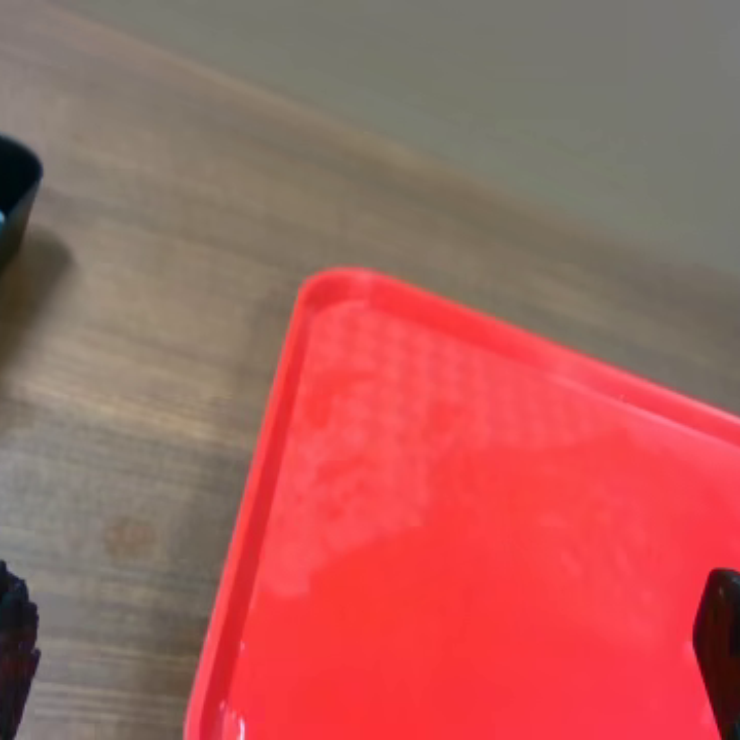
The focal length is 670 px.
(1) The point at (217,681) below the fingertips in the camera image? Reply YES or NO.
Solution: YES
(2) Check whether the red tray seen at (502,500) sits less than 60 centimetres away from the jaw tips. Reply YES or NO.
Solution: YES
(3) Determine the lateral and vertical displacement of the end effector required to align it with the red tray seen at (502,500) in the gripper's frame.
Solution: 6.7 centimetres to the right, 12.6 centimetres down
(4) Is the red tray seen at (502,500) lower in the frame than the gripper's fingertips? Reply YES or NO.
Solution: NO
